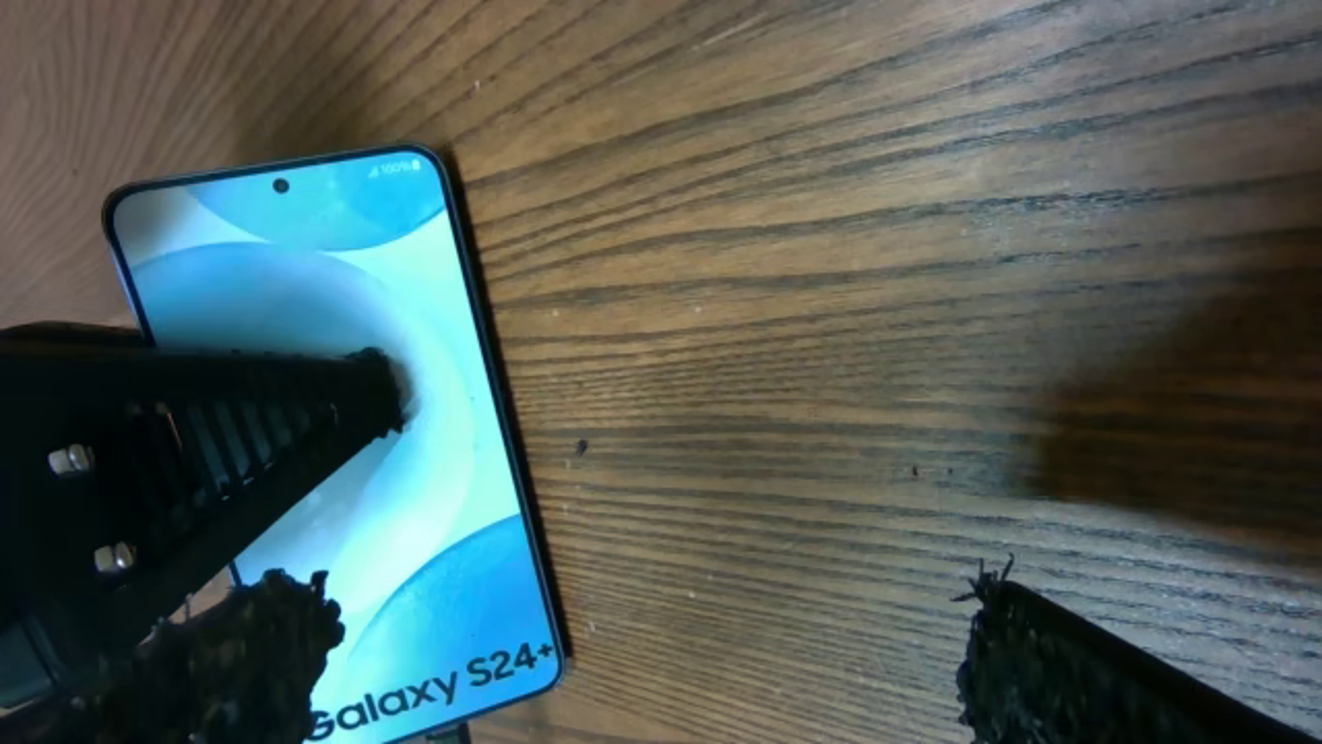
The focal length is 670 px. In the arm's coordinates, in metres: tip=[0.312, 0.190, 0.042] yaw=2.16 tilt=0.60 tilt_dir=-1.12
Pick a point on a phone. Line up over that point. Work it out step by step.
Phone: at (300, 257)
Where the gripper would land: (801, 468)
Offset right in the picture ≈ -0.119 m
Offset up in the picture ≈ 0.035 m
Picture right, in the arm's axes = (cos(yaw), sin(yaw)) = (cos(2.16), sin(2.16)) = (-0.556, 0.831)
Picture up, in the arm's axes = (-sin(yaw), cos(yaw)) = (-0.831, -0.556)
Move = offset right × picture right + offset up × picture up = -0.119 × (-0.556, 0.831) + 0.035 × (-0.831, -0.556) = (0.037, -0.118) m
New position = tip + move = (0.312, 0.190) + (0.037, -0.118) = (0.349, 0.072) m
Length of the move = √(0.037² + (-0.118)²) = 0.124 m
Lined up to begin with (within 0.02 m)? 0.124 ≥ 0.02, so no
